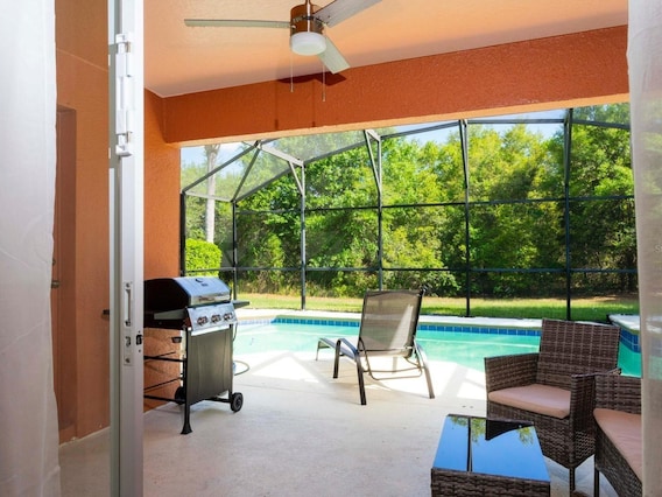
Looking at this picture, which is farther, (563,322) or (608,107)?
(608,107)

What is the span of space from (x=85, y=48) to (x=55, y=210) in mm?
514

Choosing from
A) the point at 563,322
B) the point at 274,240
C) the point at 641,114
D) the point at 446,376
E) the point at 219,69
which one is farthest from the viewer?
the point at 274,240

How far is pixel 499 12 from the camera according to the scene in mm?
3140

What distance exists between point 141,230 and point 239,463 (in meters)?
2.21

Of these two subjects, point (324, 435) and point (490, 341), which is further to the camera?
point (490, 341)

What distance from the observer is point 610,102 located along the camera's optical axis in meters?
3.61

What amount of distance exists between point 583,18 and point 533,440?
2.70 metres

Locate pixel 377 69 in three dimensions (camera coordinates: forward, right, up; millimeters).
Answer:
(3990, 377, 1468)

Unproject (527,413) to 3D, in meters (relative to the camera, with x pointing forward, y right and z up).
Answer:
(2.83, 1.14, -0.96)

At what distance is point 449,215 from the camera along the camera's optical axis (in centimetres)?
1306

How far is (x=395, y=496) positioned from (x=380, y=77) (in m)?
3.05

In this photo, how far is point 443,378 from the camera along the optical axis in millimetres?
5438

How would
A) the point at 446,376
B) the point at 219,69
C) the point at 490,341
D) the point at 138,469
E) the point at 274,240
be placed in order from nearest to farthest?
the point at 138,469 < the point at 219,69 < the point at 446,376 < the point at 490,341 < the point at 274,240

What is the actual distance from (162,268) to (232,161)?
19.4 ft

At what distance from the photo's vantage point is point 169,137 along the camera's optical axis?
15.2ft

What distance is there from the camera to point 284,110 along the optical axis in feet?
14.0

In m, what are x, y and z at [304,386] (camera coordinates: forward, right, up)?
(5.11, -0.28, -1.45)

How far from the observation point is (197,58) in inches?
150

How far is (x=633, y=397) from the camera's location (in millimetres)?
2486

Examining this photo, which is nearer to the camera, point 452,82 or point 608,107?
point 452,82

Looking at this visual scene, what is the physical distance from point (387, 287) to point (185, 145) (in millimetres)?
8699

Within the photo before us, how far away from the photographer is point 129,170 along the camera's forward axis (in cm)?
140
